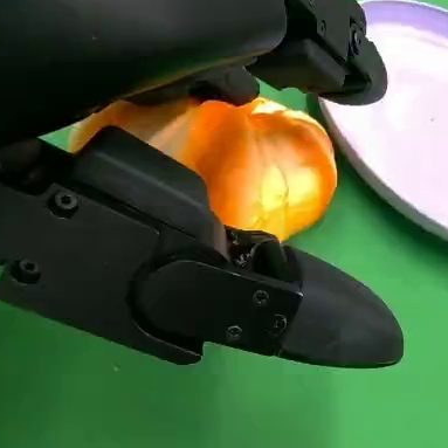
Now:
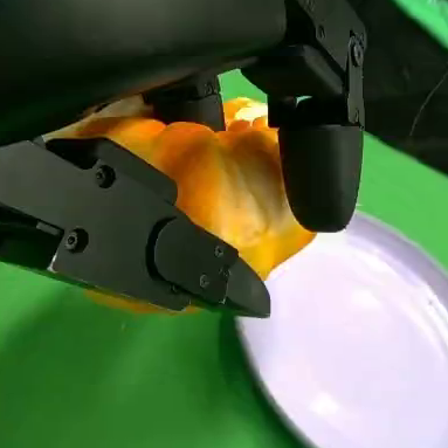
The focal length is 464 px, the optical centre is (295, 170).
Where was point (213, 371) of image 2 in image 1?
hidden
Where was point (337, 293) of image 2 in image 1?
[415, 90]
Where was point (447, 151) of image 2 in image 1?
out of view
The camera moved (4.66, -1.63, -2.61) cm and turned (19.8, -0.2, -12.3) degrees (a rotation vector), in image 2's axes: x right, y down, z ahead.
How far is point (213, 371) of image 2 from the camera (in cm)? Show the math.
In image 1: hidden, so can't triangulate
Estimated depth ≈ 23.4 cm
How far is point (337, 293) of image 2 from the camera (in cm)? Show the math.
In image 1: (415, 90)
Lens distortion: small
Without the rotation = (415, 90) rotated by (-19.8, 0.2, 12.3) degrees = (415, 279)
Shift in x = 415 - 337 = 78 px
Pixels from centre = 415 - 295 = 120 px
Depth = (focal length · move right - pixels from centre · move ahead) / shift = (464 · 4.66 - 120 · (-2.61)) / 78 = (2162.24 - (-313.2)) / 78 = 2475.44 / 78 = 31.7 cm
